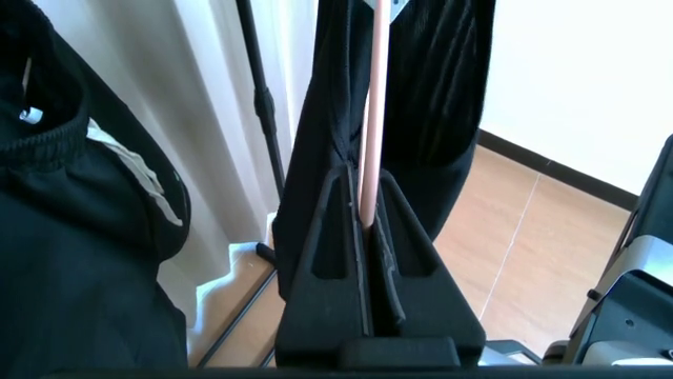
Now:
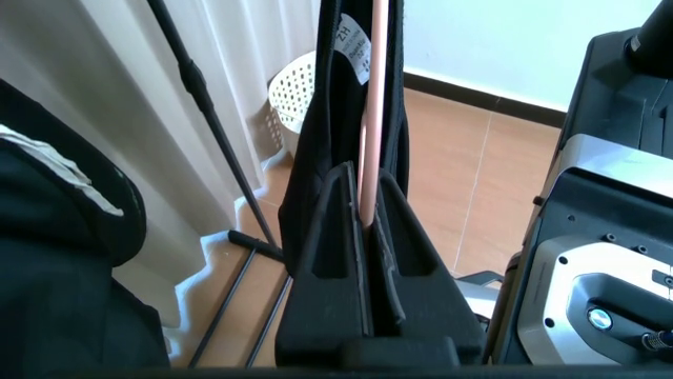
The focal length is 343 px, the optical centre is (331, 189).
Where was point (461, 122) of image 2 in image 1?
[505, 178]
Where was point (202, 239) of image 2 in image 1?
[231, 246]
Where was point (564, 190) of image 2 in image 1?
[625, 291]
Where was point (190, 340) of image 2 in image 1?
[202, 342]
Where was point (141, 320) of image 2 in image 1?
[174, 325]
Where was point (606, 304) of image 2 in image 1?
out of view
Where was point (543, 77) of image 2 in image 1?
[600, 148]
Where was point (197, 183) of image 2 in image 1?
[240, 194]
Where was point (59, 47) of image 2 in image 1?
[153, 57]
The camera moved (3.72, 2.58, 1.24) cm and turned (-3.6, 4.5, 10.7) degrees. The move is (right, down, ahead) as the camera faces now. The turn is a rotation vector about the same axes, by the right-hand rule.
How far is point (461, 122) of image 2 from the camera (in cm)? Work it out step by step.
Same point in image 1: (505, 178)
Lens distortion: small
With the camera's turn undone = (505, 178) rotated by (3.6, -4.5, -10.7) degrees = (467, 128)
Parallax in x = 467 - 461 = 6 px, too small to triangulate
Depth ≈ 155.5 cm
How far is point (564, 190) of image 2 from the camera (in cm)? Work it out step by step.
Same point in image 1: (625, 291)
Lens distortion: too large to triangulate
Depth ≈ 35.7 cm
